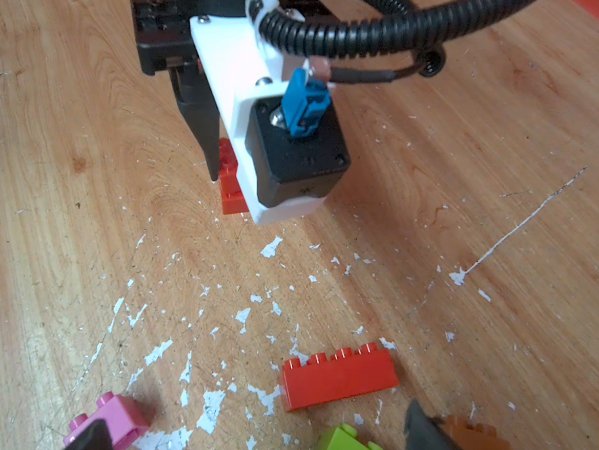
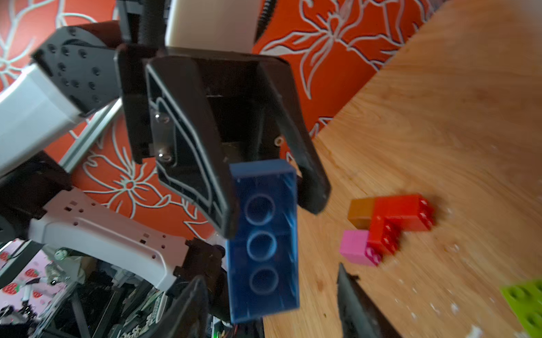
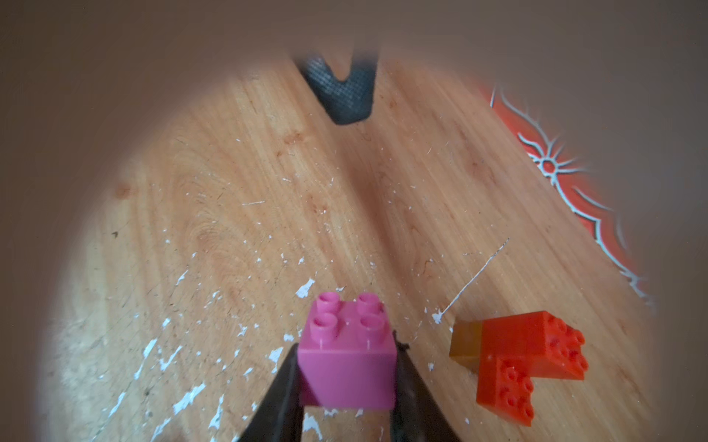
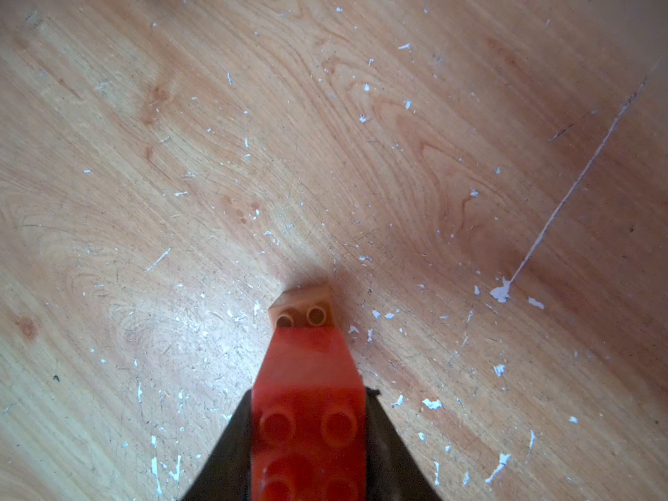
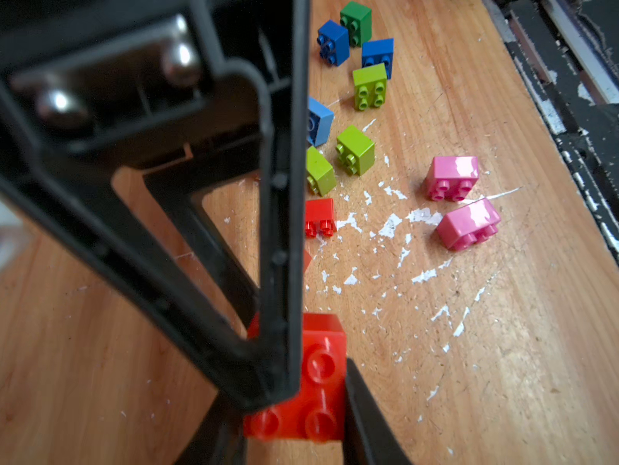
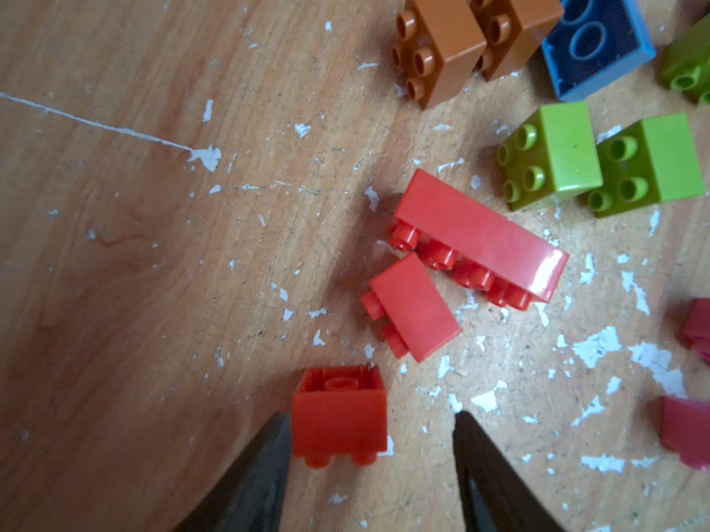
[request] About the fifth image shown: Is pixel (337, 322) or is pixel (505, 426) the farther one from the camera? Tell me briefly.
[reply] Pixel (505, 426), I'd say.
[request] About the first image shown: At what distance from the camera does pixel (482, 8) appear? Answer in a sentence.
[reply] Pixel (482, 8) sits about 10.8cm away.
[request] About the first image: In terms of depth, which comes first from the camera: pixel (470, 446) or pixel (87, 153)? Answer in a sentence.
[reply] Pixel (470, 446) is closer to the camera.
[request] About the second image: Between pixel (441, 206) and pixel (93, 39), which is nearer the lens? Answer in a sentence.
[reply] Pixel (93, 39) is nearer the lens.
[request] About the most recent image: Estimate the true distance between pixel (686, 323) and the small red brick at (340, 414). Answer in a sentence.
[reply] It comes to 16.5cm.
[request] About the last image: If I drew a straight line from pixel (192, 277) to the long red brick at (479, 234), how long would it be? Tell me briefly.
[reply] Approximately 11.9cm.
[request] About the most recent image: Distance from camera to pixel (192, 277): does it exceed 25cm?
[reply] No.
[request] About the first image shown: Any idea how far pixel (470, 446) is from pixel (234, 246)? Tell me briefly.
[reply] Just about 18.1cm.
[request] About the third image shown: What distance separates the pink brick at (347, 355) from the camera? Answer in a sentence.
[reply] The depth is 7.6cm.
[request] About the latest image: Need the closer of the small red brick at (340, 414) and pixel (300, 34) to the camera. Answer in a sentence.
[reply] The small red brick at (340, 414) is closest.
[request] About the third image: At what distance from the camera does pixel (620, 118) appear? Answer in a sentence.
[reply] It's 38.9cm away.
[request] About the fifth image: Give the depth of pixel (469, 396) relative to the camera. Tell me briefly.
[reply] Roughly 19.3cm from the viewpoint.
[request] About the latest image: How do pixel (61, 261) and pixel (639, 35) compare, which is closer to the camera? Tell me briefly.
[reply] pixel (639, 35)
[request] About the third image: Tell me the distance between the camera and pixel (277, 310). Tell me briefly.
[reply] Roughly 21.0cm.
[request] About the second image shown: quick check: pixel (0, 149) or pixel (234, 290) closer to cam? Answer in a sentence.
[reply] Pretty sure it's pixel (234, 290).
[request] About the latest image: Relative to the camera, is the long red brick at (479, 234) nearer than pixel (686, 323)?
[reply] Yes.
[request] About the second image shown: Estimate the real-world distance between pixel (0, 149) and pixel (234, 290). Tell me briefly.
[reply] About 31.3cm, straight-line.
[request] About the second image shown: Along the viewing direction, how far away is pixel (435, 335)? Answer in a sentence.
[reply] Pixel (435, 335) sits about 22.4cm away.
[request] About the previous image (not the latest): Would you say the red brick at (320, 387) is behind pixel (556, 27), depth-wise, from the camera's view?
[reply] No.
